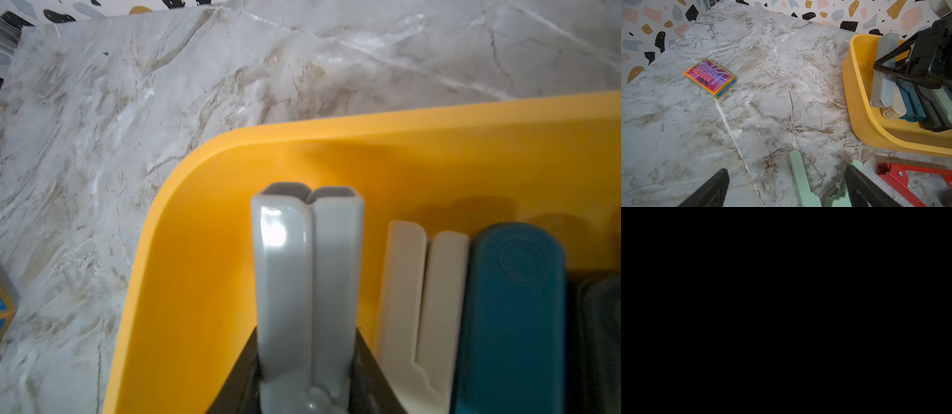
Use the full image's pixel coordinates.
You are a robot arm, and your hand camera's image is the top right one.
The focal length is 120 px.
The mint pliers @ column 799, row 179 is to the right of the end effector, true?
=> yep
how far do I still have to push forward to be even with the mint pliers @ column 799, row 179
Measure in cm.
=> About 4.7 cm, forward only.
